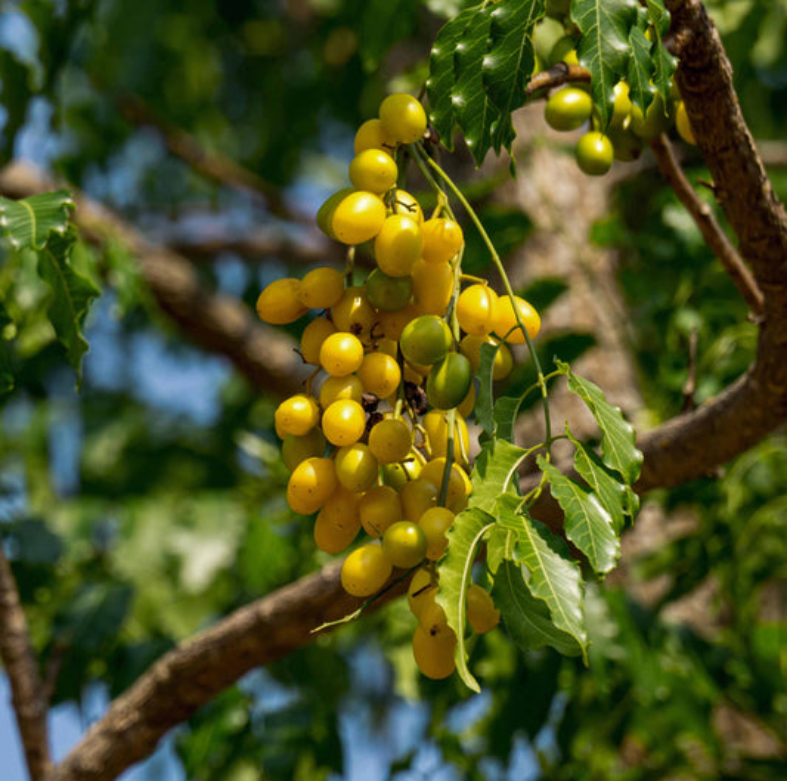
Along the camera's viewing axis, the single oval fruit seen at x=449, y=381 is 37 cm out.
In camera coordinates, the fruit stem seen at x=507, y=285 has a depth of 38 cm.
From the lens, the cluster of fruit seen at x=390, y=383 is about 38 cm away.
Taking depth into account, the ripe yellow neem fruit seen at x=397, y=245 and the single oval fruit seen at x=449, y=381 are 4 cm apart.
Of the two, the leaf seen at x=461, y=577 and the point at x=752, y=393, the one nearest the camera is the leaf seen at x=461, y=577.
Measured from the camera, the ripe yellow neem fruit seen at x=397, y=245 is 37 cm away.
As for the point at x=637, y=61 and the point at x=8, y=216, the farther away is the point at x=8, y=216.
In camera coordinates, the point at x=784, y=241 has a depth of 46 cm.
